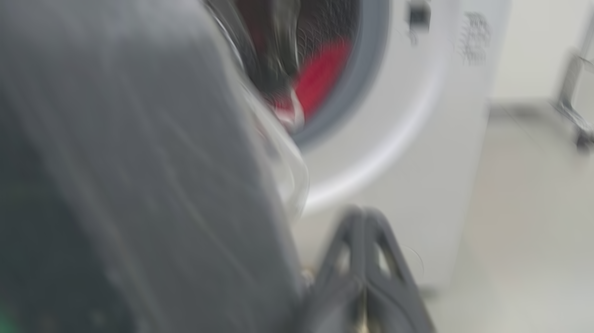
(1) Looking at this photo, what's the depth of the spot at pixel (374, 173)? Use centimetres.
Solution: 46.9
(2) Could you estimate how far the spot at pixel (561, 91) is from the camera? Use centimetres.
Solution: 108.1
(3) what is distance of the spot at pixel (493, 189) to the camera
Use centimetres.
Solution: 87.7
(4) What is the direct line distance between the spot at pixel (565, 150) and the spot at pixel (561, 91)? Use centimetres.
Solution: 20.9
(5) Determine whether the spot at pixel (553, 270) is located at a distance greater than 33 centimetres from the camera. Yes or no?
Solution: Yes.
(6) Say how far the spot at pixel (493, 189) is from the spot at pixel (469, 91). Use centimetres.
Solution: 56.1
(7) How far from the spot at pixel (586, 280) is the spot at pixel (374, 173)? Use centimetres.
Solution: 51.0
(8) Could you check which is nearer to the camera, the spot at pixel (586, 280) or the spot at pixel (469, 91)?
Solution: spot at pixel (469, 91)
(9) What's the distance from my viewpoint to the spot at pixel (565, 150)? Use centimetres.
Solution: 100.3
